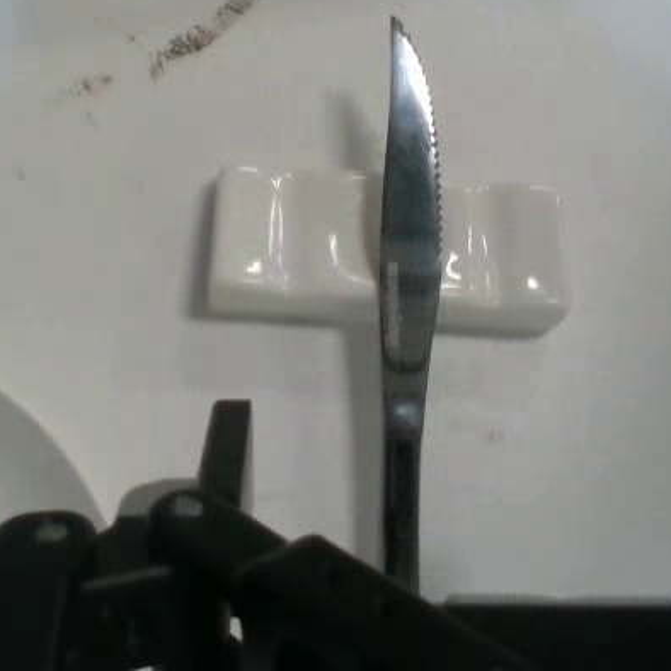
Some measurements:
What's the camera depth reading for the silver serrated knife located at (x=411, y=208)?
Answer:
28.9 cm
